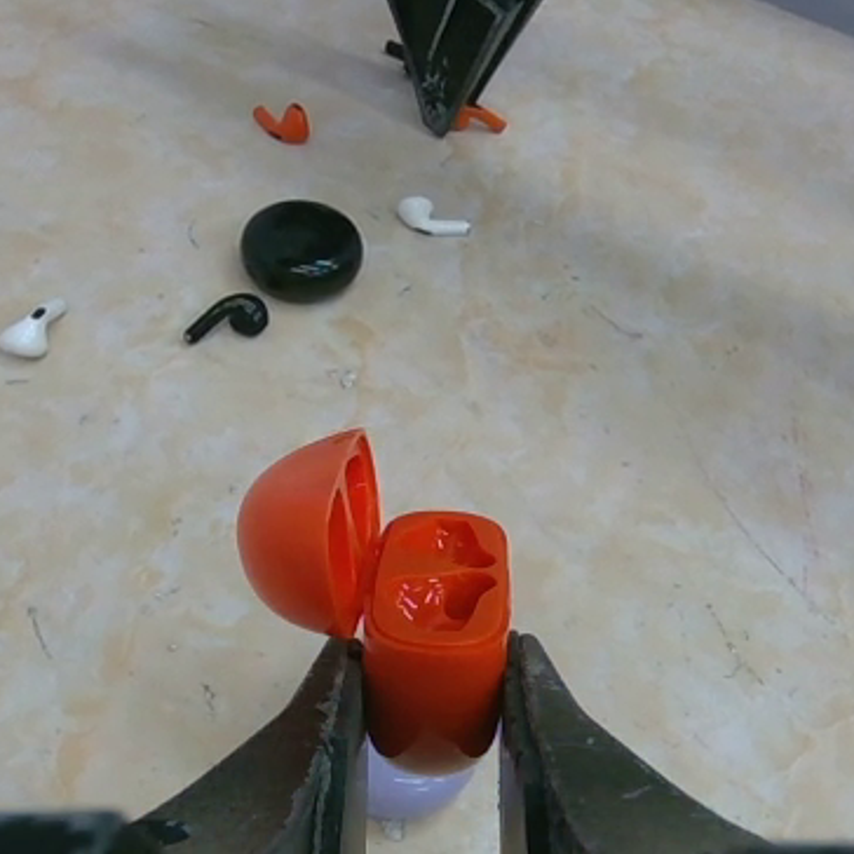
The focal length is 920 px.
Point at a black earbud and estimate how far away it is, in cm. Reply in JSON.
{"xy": [247, 315], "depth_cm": 35.1}
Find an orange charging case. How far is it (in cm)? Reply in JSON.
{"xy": [425, 580], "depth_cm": 13.3}
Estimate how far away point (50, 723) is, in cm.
26.0
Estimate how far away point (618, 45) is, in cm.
53.1
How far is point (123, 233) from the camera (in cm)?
38.0
